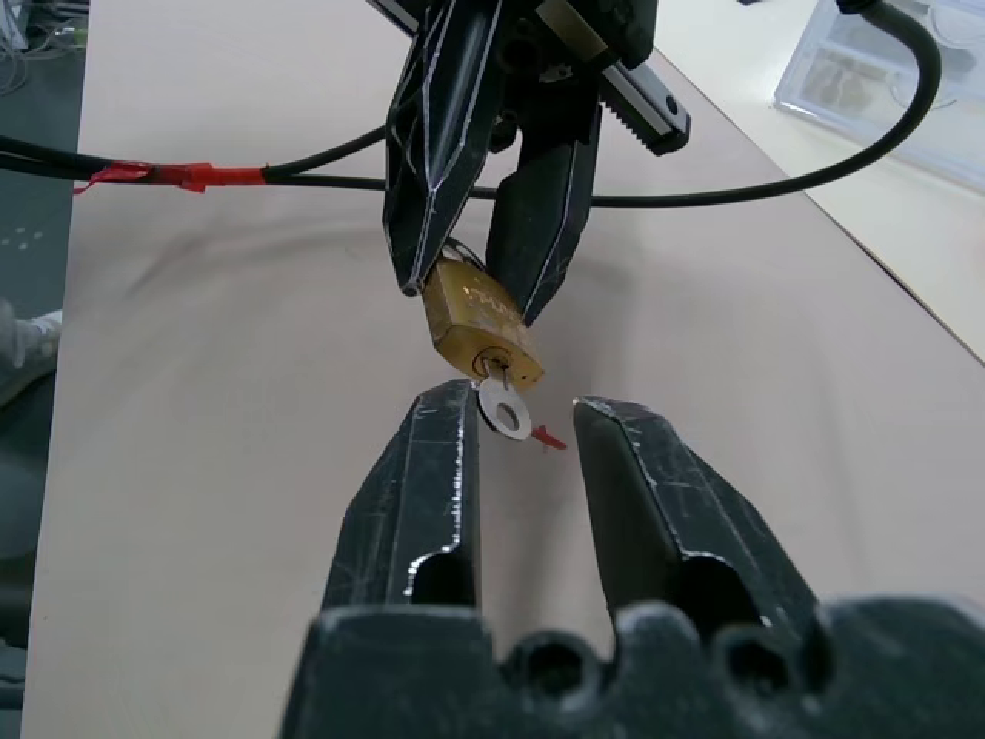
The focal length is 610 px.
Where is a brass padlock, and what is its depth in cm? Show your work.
Location: (480, 331)
Opposite edges: (428, 278), (533, 383)
Size in pixels = √((533 - 428)² + (383 - 278)²) = 148 px
Physical size ≈ 3.0 cm
Distance from the camera = focal length × physical size / size in pixels = 610 × 3.0 / 148 = 12.4 cm
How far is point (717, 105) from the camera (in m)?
0.435
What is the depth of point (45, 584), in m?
0.175
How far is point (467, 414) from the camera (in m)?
0.081
